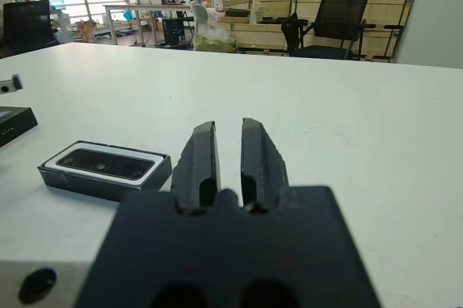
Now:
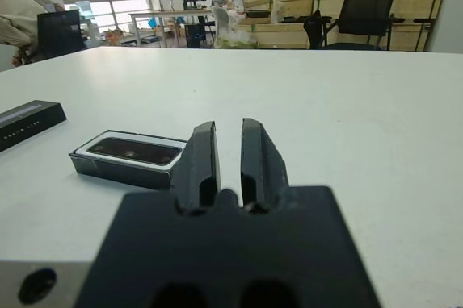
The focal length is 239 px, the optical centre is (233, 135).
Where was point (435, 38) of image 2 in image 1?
[403, 44]
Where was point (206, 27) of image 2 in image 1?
[185, 22]
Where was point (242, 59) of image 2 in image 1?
[219, 63]
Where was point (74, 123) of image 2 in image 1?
[46, 128]
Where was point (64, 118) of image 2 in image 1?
[35, 123]
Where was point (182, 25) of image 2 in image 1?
[159, 19]
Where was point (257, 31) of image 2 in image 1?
[236, 29]
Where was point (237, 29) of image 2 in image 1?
[216, 27]
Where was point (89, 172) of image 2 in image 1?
[59, 186]
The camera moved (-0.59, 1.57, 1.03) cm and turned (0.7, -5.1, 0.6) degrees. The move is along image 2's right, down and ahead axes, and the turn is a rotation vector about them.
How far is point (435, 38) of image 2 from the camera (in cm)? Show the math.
In image 1: (403, 44)
Lens distortion: small
Corrected for the turn = (403, 44) rotated by (-0.7, 5.1, -0.6) degrees = (435, 39)
Parallax in y = 39 − 38 = 1 px, too small to triangulate
Depth ≈ 200.0 cm
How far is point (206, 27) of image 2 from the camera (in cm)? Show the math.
In image 1: (185, 22)
Lens distortion: small
Corrected for the turn = (185, 22) rotated by (-0.7, 5.1, -0.6) degrees = (206, 27)
Parallax in x = 206 − 206 = 0 px, too small to triangulate
Depth ≈ 362.6 cm
